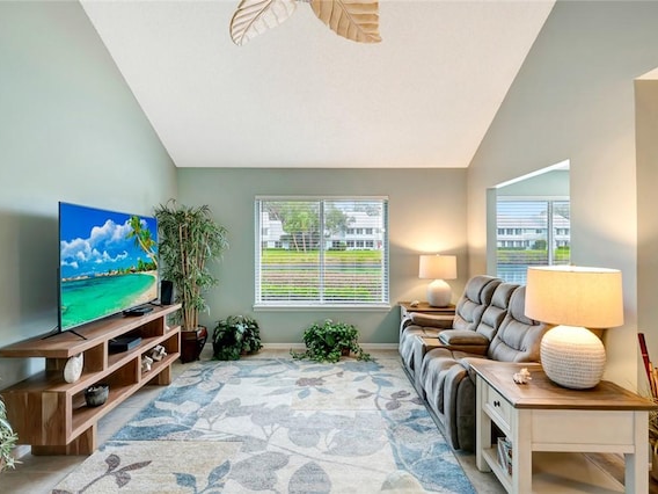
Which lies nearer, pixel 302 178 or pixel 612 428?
pixel 612 428

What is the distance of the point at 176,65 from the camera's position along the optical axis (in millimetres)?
3251

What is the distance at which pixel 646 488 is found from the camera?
66.4 inches

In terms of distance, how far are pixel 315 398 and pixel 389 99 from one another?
2.99m

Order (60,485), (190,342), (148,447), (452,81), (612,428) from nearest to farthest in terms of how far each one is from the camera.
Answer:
(612,428)
(60,485)
(148,447)
(452,81)
(190,342)

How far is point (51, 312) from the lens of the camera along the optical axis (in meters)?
2.57

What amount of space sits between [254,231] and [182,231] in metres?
0.94

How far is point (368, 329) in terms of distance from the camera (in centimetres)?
470

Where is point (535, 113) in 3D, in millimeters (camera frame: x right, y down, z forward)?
(1771, -1147, 3060)

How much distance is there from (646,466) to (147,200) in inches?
176

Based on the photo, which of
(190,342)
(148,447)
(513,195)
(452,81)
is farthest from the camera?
(513,195)

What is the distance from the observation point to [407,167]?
15.4 feet

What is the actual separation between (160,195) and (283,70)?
6.94 ft

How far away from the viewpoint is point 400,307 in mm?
4654

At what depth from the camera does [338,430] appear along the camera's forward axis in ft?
8.62

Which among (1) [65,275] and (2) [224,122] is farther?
(2) [224,122]

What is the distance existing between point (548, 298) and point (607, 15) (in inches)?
73.3

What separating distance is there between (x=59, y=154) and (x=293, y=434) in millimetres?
2715

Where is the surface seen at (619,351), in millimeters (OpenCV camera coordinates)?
(1776, 642, 2190)

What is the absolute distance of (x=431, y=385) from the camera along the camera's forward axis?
8.83ft

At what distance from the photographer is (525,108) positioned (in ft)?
10.6

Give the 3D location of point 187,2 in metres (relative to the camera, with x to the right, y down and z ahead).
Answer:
(-1.11, -1.90, 2.75)

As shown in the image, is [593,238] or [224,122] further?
[224,122]
